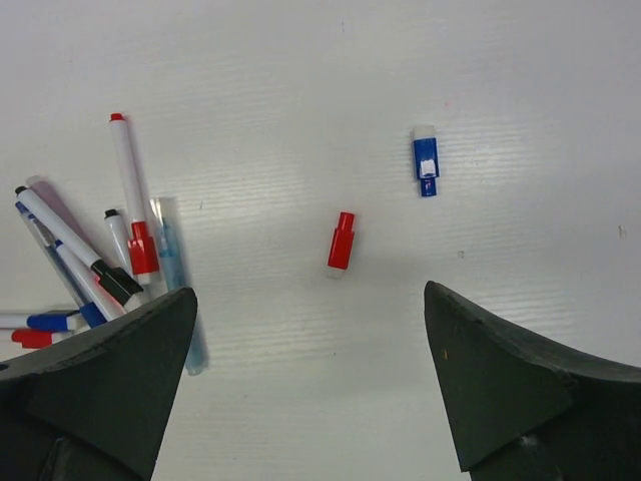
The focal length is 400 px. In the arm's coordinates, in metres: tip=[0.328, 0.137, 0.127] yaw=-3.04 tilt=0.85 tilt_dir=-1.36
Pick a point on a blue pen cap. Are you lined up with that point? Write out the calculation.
Blue pen cap: at (424, 135)
Going straight down, the gripper lands at: (335, 269)
Gap right in the picture ≈ 0.054 m
Gap up in the picture ≈ 0.080 m
Picture right, in the arm's axes = (cos(yaw), sin(yaw)) = (cos(-3.04), sin(-3.04)) = (-0.995, -0.101)
Picture up, in the arm's axes = (-sin(yaw), cos(yaw)) = (0.101, -0.995)
Move = gap right × picture right + gap up × picture up = 0.054 × (-0.995, -0.101) + 0.080 × (0.101, -0.995) = (-0.046, -0.085) m
Target = tip + move = (0.328, 0.137) + (-0.046, -0.085) = (0.282, 0.052) m
Distance to move = √((-0.046)² + (-0.085)²) = 0.097 m
Lined up (within 0.02 m)? 0.097 ≥ 0.02, so no
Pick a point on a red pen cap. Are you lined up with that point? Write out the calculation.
Red pen cap: at (344, 234)
Going straight down, the gripper lands at: (335, 269)
Gap right in the picture ≈ 0.006 m
Gap up in the picture ≈ 0.021 m
Picture right, in the arm's axes = (cos(yaw), sin(yaw)) = (cos(-3.04), sin(-3.04)) = (-0.995, -0.101)
Picture up, in the arm's axes = (-sin(yaw), cos(yaw)) = (0.101, -0.995)
Move = gap right × picture right + gap up × picture up = 0.006 × (-0.995, -0.101) + 0.021 × (0.101, -0.995) = (-0.004, -0.022) m
Target = tip + move = (0.328, 0.137) + (-0.004, -0.022) = (0.324, 0.115) m
Distance to move = √((-0.004)² + (-0.022)²) = 0.022 m
Lined up (within 0.02 m)? 0.022 ≥ 0.02, so no
